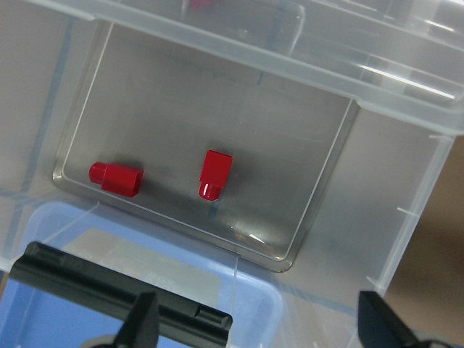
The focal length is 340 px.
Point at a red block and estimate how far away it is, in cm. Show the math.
Position in the image: (119, 179)
Opposite edges: (89, 171), (140, 184)
Span in the image = √((140 - 89)² + (184 - 171)²) = 53 px
True span ≈ 6.0 cm
Distance = focal length · true span / span in the image = 340 · 6.0 / 53 = 38.5 cm
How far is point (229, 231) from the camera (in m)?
0.43
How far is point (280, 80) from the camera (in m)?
0.41
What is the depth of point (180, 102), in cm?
41.3
